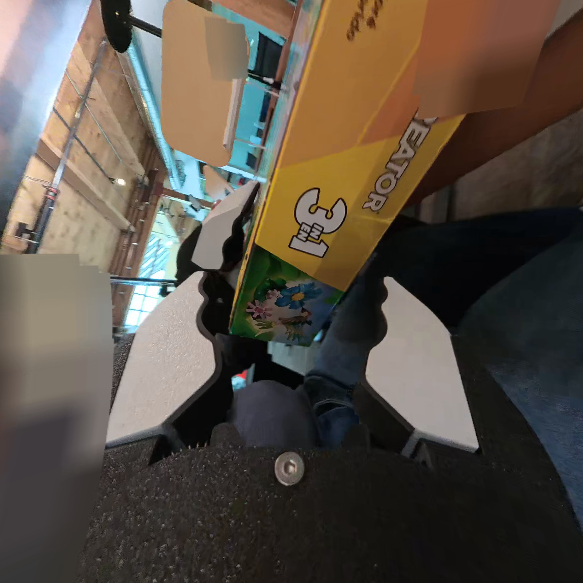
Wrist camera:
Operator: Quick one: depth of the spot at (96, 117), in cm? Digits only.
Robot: 424.9
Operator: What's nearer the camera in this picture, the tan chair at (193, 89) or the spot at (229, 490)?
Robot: spot at (229, 490)
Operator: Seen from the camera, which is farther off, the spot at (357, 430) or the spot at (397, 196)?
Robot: spot at (397, 196)
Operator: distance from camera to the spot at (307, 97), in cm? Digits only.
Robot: 8.5
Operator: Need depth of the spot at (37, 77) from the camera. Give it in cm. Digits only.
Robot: 197.3
